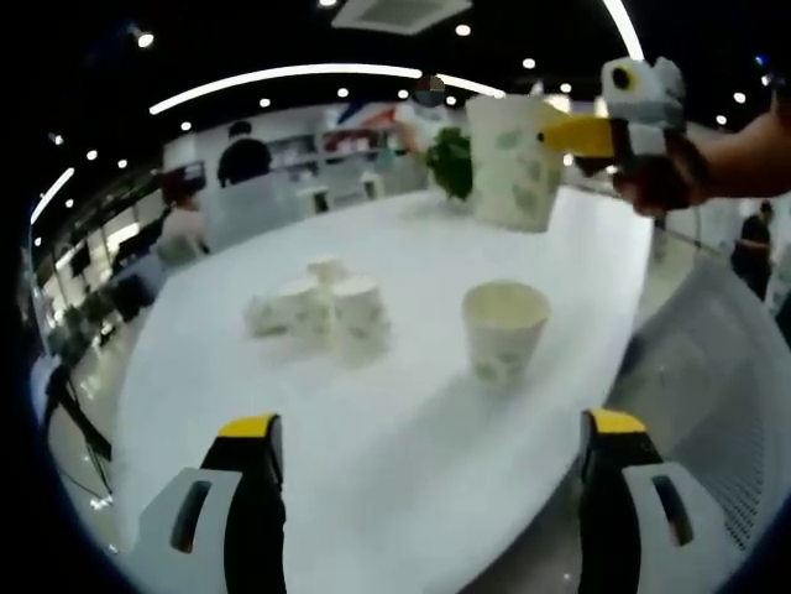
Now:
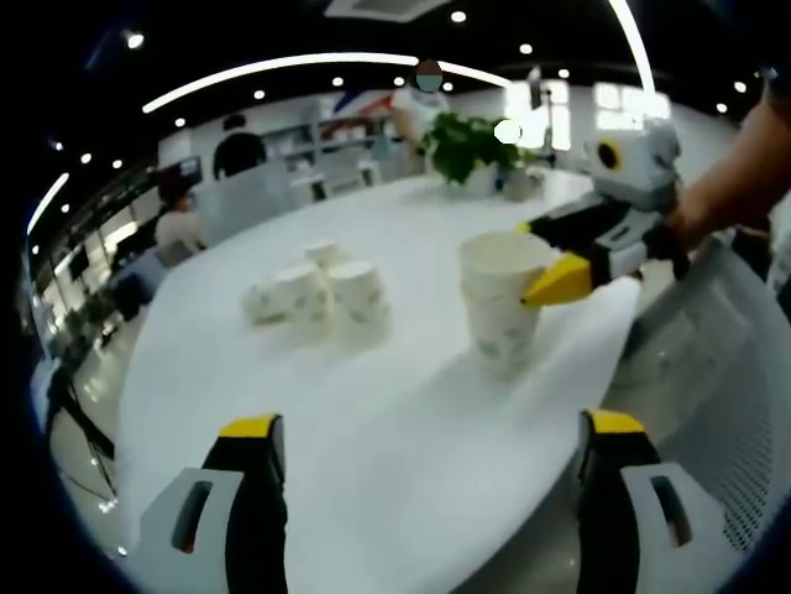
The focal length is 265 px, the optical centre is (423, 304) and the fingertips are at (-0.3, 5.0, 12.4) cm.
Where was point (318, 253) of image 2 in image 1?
[320, 268]
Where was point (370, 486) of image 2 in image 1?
[369, 497]
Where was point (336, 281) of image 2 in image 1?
[338, 297]
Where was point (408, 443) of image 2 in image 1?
[407, 458]
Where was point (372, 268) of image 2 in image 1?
[374, 286]
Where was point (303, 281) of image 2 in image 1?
[305, 296]
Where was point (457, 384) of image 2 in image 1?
[456, 403]
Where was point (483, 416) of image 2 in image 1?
[481, 434]
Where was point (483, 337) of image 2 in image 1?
[481, 361]
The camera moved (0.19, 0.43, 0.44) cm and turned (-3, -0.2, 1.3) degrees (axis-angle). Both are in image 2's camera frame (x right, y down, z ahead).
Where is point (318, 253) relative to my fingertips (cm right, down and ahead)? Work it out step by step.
Same point in image 1: (320, 268)
Lens distortion: small
Without the rotation = (320, 268) rotated by (3, 0.2, -1.3) degrees = (319, 256)
Disparity in y = 256 - 253 = 3 px, too small to triangulate
Depth by eye: about 31.7 cm
Right of the camera: about -13.5 cm
Down from the camera: about -6.6 cm
Offset = (right, down, depth) - fingertips = (-13.5, -6.6, 31.7) - (-0.3, 5.0, 12.4) = (-13.2, -11.6, 19.3) cm
Is that point where the fingertips would close? no
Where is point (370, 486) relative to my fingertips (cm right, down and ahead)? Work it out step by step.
Same point in image 1: (369, 497)
Lens distortion: too large to triangulate
Depth by eye: about 15.5 cm
Right of the camera: about -3.8 cm
Down from the camera: about 13.2 cm
Offset = (right, down, depth) - fingertips = (-3.8, 13.2, 15.5) - (-0.3, 5.0, 12.4) = (-3.5, 8.2, 3.1) cm
Is that point where the fingertips would close? no
